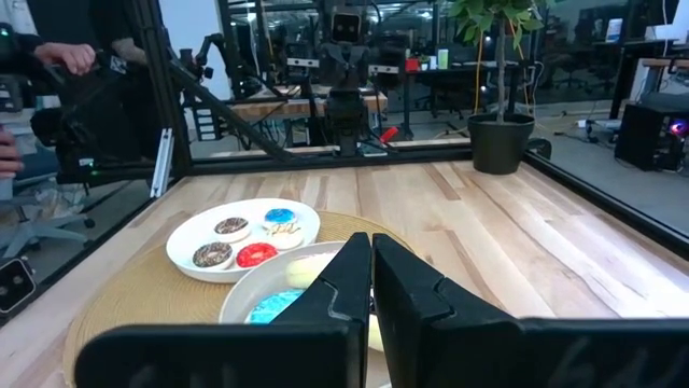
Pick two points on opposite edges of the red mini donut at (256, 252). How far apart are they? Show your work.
True size ≈ 4.3 cm
Opposite edges: (237, 262), (271, 245)
Apparent size = √((271 - 237)² + (262 - 245)²) = 38 px
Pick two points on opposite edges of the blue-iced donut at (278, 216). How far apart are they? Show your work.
True size ≈ 4.4 cm
Opposite edges: (263, 220), (294, 213)
Apparent size = √((294 - 263)² + (220 - 213)²) = 32 px
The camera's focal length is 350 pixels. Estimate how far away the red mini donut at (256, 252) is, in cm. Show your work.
Depth = focal length · true size / apparent size = 350 · 4.3 / 38 = 39.6 cm
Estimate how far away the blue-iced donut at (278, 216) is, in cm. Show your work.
Depth = focal length · true size / apparent size = 350 · 4.4 / 32 = 48.1 cm
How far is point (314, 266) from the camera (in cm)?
37.3
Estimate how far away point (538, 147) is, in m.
0.749
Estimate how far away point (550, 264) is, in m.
0.390
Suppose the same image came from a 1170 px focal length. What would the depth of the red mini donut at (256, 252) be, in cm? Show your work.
Depth = focal length · true size / apparent size = 1170 · 4.3 / 38 = 132.4 cm
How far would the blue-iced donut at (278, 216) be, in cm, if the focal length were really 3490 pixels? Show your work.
Depth = focal length · true size / apparent size = 3490 · 4.4 / 32 = 479.9 cm
